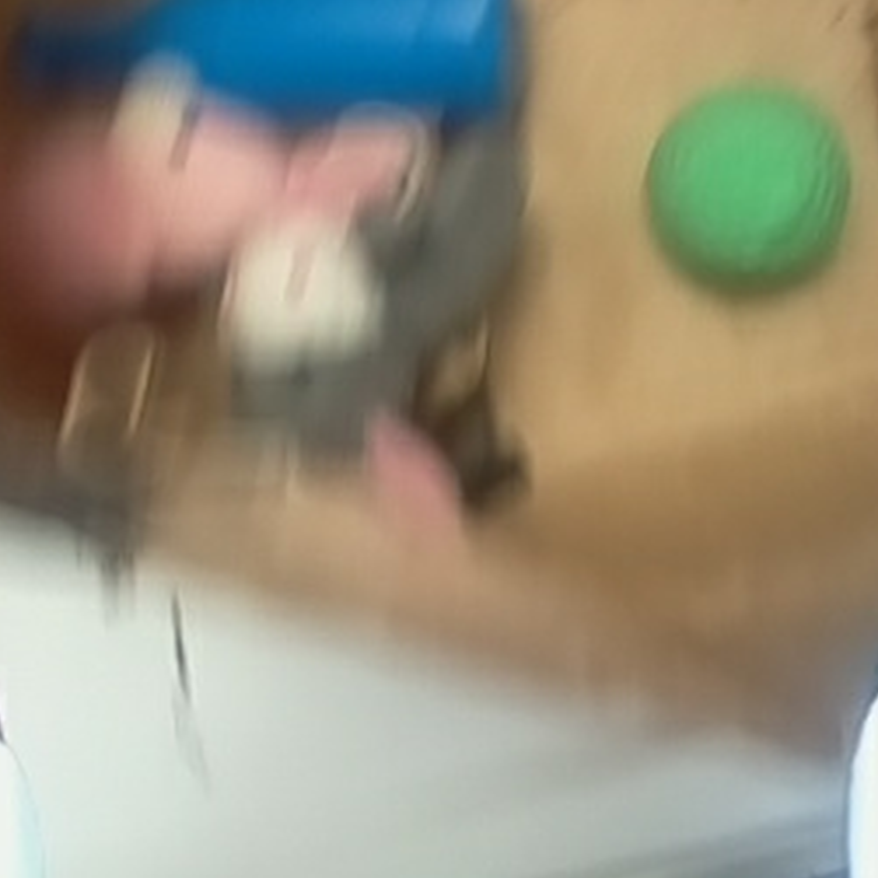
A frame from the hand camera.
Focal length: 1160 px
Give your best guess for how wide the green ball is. 4.3cm
